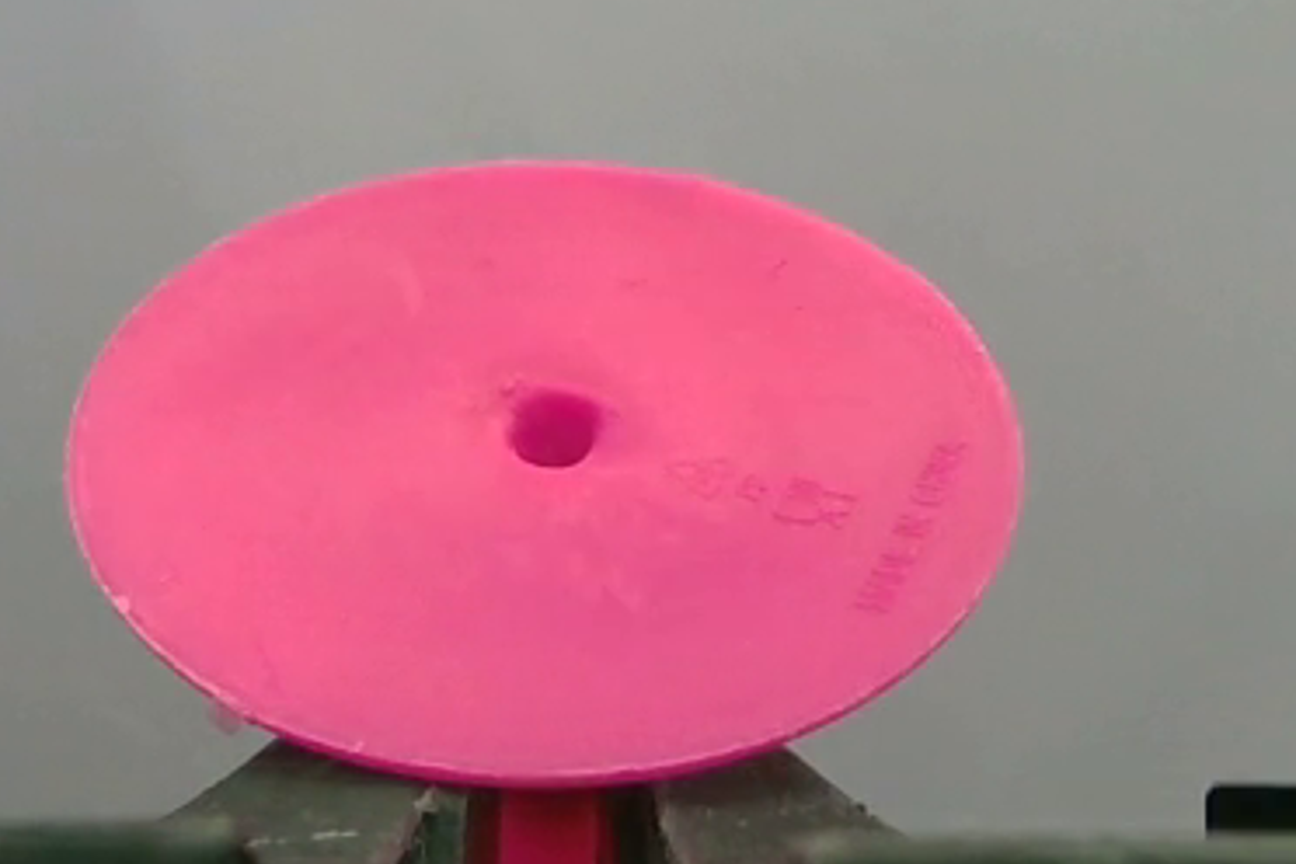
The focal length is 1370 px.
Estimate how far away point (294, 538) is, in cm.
10.0
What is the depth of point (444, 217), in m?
0.13
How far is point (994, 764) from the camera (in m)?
0.59
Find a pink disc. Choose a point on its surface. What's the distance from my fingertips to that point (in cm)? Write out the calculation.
Where the fingertips would meet: at (550, 601), depth: about 14.9 cm
Pink disc: at (510, 472), depth: about 10.6 cm
Forward = object depth - fingertip depth = 10.6 - 14.9 = -4.3 cm
Right of the fingertips: about -0.3 cm
Down from the fingertips: about -1.6 cm
Straight-line distance = sqrt(forward^2 + right^2 + down^2) = sqrt((-4.3)^2 + (-0.3)^2 + (-1.6)^2) = 4.6 cm
